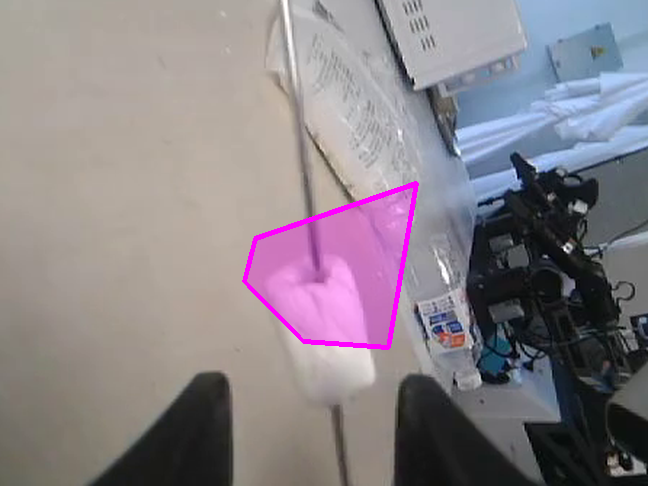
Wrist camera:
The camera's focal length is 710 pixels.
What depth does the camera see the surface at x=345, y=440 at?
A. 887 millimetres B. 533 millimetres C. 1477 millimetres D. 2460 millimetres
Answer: B
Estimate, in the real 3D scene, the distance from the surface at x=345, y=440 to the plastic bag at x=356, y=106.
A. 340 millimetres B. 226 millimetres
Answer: A
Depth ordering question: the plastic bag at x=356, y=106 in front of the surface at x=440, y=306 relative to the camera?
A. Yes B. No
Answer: A
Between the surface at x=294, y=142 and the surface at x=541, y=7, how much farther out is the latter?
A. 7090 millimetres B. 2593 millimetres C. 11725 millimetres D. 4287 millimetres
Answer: D
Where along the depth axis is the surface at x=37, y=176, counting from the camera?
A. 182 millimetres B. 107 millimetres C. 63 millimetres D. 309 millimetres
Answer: D
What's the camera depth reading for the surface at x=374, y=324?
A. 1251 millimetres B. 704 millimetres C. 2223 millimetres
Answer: B
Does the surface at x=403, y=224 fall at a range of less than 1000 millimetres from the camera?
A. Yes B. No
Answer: A
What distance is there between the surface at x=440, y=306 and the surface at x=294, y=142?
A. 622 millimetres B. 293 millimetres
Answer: B
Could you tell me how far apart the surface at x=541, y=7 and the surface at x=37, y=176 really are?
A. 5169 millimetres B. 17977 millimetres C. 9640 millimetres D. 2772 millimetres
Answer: A
